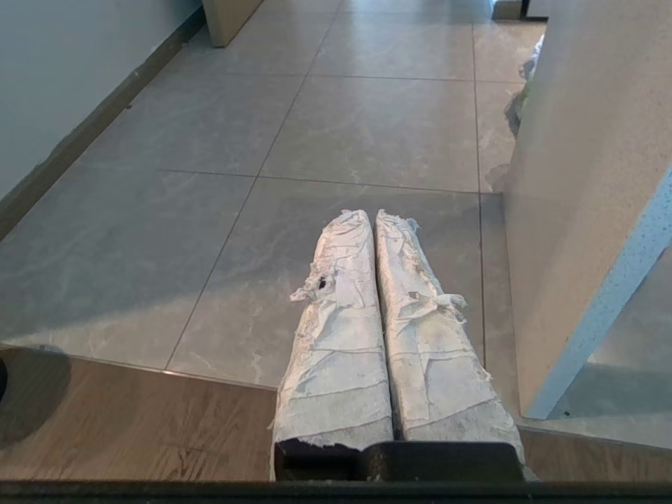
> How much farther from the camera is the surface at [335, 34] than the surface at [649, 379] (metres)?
Roughly 1.09m.
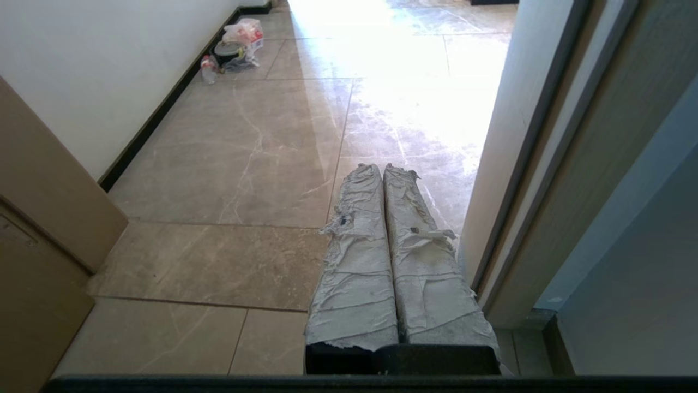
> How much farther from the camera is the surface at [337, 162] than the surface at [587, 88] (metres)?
Roughly 0.80m.
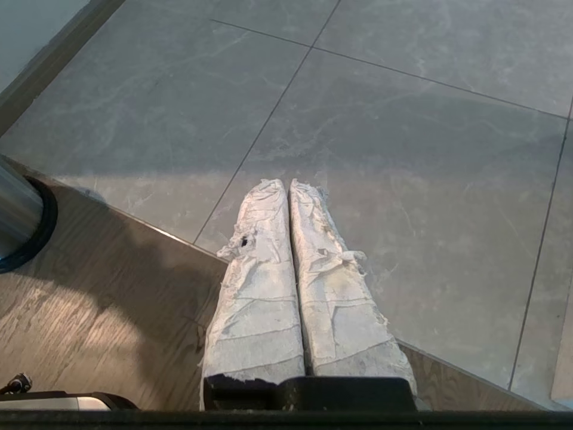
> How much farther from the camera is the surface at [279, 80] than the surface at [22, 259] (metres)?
Roughly 0.21m.
